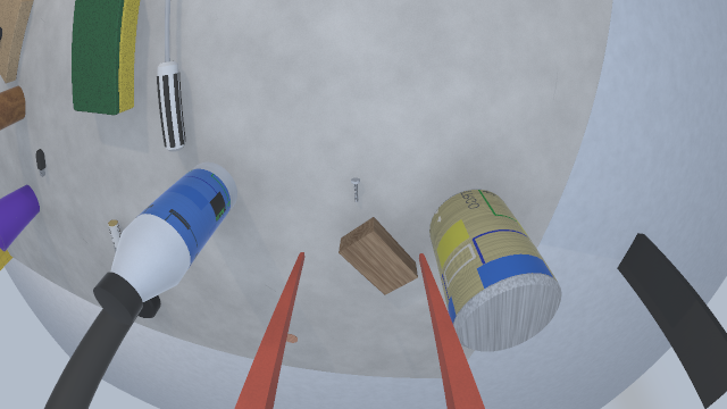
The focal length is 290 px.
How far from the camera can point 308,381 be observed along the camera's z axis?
67.65 inches

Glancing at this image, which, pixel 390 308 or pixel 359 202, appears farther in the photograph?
pixel 390 308

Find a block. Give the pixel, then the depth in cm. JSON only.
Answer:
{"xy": [378, 257], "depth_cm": 24.3}

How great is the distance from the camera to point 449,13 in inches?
6.49

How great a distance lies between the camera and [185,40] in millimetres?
174

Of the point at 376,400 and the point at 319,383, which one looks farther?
the point at 376,400

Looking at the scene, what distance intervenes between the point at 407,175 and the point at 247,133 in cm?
13.1

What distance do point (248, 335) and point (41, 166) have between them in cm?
38.4

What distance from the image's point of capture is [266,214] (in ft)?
0.82

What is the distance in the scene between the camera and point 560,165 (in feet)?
0.71

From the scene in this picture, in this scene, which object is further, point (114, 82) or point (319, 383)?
point (319, 383)

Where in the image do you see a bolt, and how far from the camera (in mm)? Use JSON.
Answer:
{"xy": [356, 188], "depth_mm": 229}

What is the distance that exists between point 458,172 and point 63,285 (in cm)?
74.6

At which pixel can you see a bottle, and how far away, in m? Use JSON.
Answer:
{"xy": [166, 240], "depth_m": 0.147}

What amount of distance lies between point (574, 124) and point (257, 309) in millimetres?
381

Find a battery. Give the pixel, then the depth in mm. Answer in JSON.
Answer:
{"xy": [115, 232], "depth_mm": 258}

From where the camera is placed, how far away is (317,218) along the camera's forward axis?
0.25 metres

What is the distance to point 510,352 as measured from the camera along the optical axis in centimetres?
151.6

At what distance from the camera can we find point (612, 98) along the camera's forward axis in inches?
29.81

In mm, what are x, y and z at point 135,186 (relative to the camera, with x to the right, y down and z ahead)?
(-237, -18, 240)

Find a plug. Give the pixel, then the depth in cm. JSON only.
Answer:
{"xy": [41, 161], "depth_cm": 21.6}

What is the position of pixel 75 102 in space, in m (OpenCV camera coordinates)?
(-0.270, -0.095, 0.166)

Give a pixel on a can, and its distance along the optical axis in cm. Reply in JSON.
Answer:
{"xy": [491, 273], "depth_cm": 14.9}
